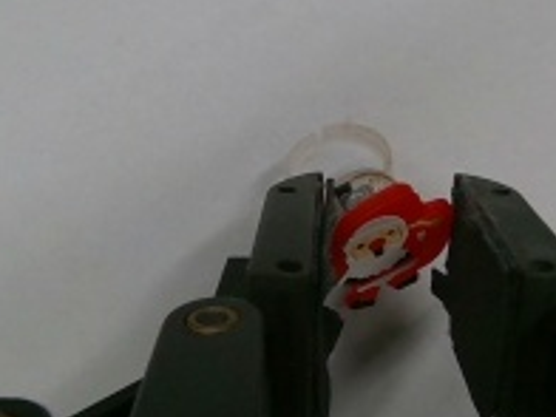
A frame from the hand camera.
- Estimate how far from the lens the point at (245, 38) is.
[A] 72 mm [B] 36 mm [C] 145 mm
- C
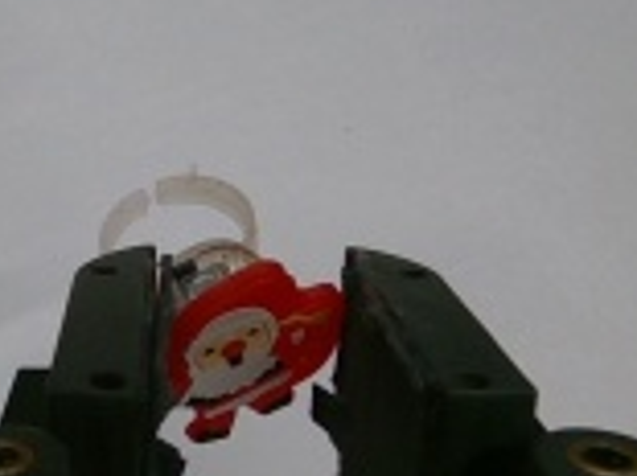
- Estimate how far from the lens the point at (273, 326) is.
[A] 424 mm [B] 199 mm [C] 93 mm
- C
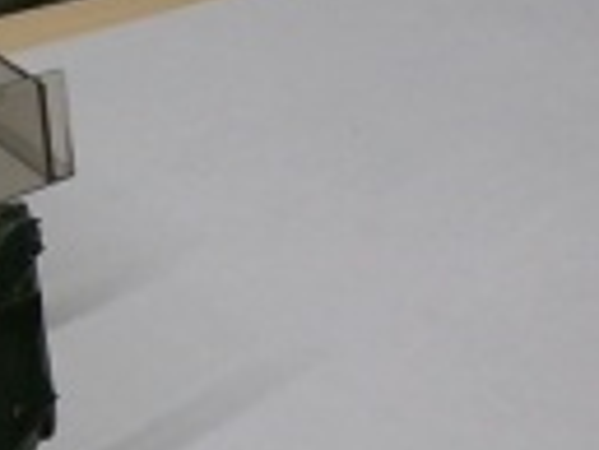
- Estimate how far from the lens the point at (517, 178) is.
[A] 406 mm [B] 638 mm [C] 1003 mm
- A
